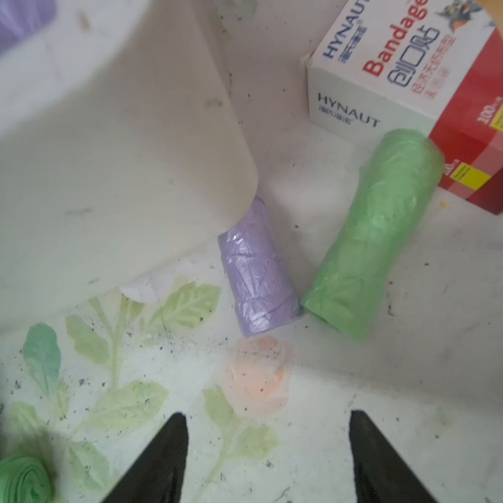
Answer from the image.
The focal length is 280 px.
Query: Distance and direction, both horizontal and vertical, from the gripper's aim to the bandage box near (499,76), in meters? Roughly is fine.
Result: right 0.11 m, up 0.10 m
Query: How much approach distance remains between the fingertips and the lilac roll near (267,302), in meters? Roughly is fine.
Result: 0.06 m
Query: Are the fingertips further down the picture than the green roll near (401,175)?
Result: yes
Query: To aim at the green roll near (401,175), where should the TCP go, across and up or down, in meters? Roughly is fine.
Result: right 0.07 m, up 0.06 m
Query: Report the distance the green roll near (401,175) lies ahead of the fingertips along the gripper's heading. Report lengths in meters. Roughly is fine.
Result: 0.09 m
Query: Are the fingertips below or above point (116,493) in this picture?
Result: above
